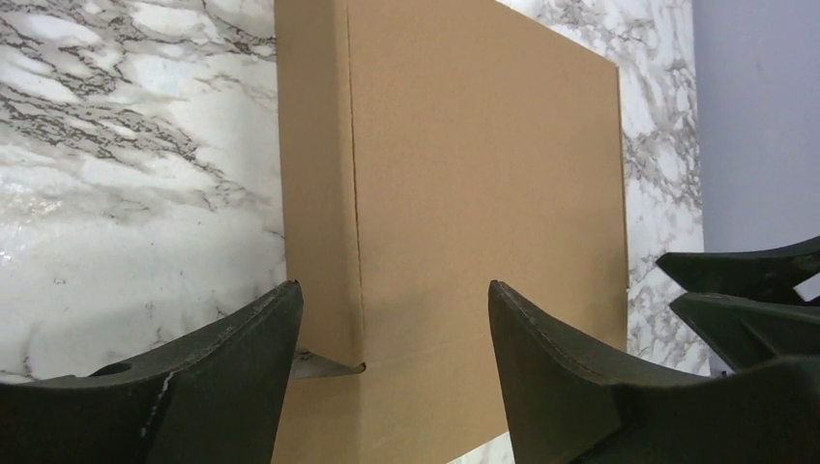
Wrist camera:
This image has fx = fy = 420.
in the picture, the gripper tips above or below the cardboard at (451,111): below
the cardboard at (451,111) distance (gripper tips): 10.1 centimeters
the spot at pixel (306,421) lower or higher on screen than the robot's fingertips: lower
